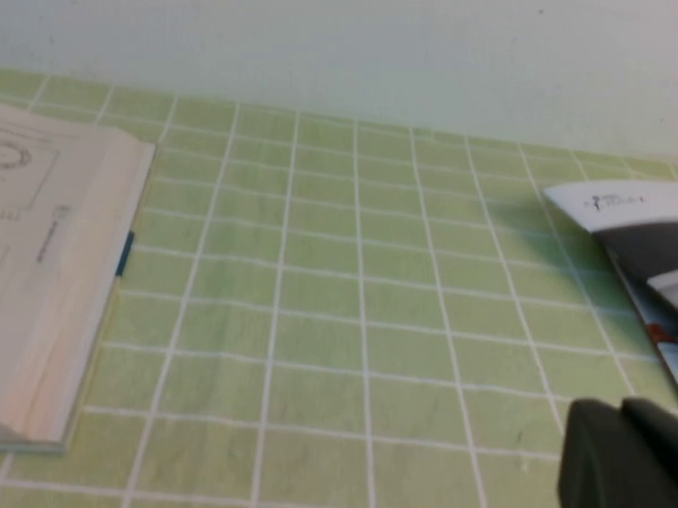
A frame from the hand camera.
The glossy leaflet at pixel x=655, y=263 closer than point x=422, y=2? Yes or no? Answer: yes
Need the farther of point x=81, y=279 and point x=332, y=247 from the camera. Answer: point x=332, y=247
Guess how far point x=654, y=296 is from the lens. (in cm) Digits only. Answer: 45.9
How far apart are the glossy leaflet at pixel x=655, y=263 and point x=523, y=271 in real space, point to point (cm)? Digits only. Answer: 8.6
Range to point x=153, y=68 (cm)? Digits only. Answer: 55.5
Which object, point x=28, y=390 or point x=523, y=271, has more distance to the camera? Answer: point x=523, y=271
